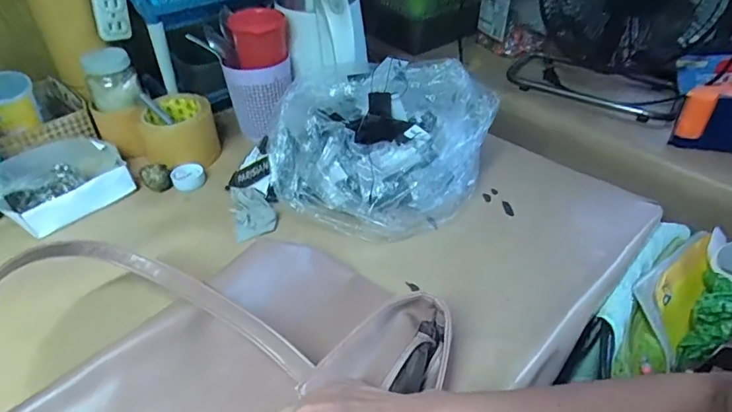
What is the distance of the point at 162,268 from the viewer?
45.7cm

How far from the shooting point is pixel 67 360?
0.483 m

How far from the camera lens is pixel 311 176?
1.879 feet

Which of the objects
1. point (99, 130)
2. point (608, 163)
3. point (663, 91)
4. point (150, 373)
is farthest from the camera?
point (663, 91)

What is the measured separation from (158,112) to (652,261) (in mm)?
695

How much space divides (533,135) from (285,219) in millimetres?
479

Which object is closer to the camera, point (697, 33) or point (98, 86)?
point (98, 86)

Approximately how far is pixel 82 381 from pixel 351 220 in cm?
29.0

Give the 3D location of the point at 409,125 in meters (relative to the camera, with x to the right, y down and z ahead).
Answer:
(0.058, -0.107, 0.651)

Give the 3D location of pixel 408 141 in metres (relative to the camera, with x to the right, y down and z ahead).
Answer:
(0.054, -0.082, 0.623)

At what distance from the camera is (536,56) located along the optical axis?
1.001m

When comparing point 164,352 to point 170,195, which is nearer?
point 164,352

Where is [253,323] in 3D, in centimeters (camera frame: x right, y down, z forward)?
(-9.5, 10.0, 41.5)

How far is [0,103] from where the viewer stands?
0.637m

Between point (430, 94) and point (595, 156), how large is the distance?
1.140 ft

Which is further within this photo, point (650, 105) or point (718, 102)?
point (650, 105)

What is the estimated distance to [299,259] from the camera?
1.652ft

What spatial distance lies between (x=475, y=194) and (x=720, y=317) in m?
0.304

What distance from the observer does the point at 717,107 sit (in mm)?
719

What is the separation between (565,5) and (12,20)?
857mm

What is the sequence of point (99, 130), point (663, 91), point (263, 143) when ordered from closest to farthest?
point (263, 143) → point (99, 130) → point (663, 91)

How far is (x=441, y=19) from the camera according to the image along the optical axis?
101.6 centimetres

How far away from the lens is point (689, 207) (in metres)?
0.692
